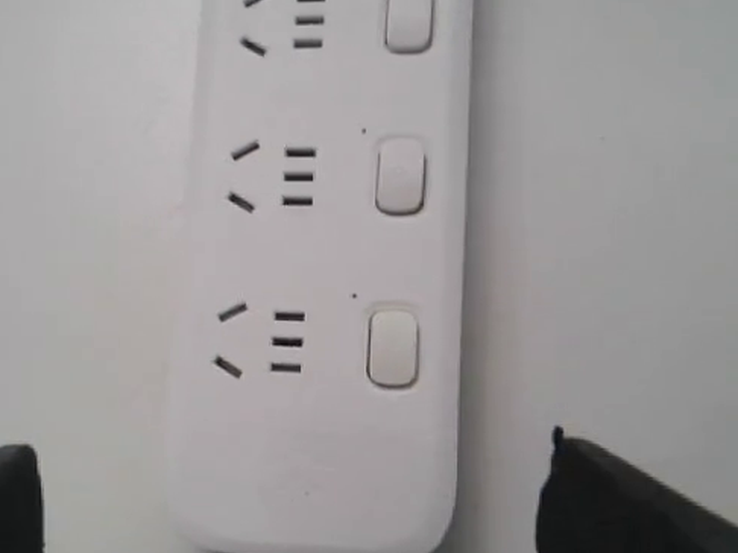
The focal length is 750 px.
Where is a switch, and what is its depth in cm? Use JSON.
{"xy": [395, 333], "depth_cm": 17.5}
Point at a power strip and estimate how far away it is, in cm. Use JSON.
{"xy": [313, 421], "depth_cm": 17.5}
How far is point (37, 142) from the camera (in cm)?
23.3
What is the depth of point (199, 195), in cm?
18.9
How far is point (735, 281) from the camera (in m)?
0.193
